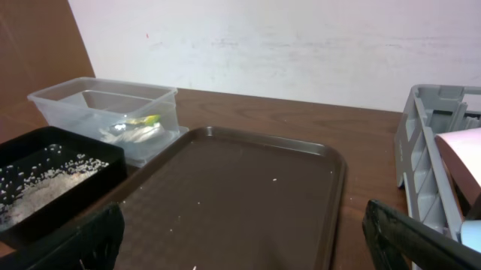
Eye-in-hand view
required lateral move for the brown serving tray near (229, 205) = left
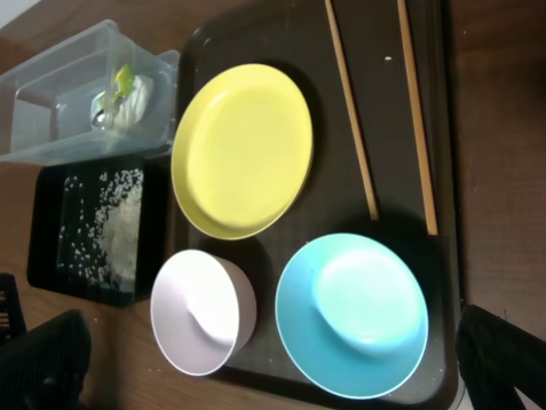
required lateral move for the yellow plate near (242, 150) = left
